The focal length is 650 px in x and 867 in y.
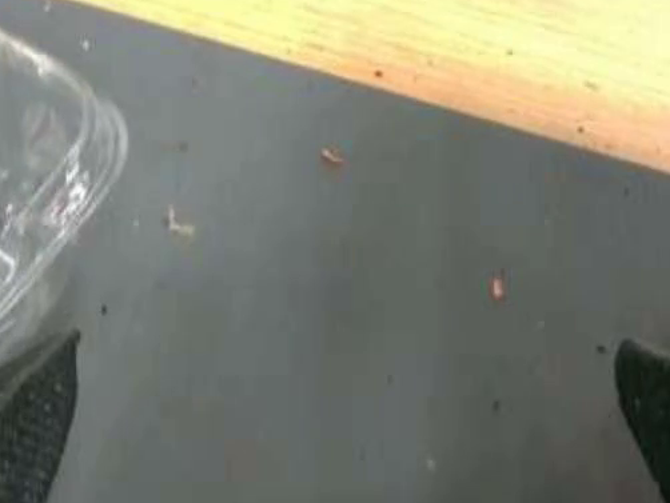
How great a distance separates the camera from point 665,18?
37.9cm

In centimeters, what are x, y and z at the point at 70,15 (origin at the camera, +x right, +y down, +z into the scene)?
(-10.0, -6.6, 24.3)

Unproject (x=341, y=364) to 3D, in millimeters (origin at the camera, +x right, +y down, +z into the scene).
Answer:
(1, 21, 155)

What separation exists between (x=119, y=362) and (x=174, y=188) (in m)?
0.06

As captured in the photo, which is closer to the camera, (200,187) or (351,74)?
(200,187)

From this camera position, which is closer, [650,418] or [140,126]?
[650,418]

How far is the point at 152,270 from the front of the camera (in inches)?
6.41

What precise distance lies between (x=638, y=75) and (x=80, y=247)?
0.26 meters

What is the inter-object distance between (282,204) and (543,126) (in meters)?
0.12

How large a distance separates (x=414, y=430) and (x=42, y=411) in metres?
0.08

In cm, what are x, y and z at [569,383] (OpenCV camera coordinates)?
(5.9, 2.5, 16.6)

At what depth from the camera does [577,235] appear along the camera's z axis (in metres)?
0.21

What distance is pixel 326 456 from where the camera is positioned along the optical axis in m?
0.14

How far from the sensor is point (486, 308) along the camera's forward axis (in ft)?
0.59

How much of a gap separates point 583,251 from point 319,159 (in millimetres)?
85

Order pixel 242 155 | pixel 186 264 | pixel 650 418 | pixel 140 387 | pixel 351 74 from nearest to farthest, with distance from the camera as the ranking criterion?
pixel 650 418, pixel 140 387, pixel 186 264, pixel 242 155, pixel 351 74

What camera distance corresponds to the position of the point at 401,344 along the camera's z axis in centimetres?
16.3

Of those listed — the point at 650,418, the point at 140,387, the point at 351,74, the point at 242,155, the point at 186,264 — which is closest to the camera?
the point at 650,418

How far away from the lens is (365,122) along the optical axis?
0.23 m

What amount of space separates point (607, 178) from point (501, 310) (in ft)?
0.27

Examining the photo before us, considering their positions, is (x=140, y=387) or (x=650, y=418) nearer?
(x=650, y=418)

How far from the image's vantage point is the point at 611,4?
37.5 cm

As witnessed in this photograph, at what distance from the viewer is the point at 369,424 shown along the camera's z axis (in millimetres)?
144
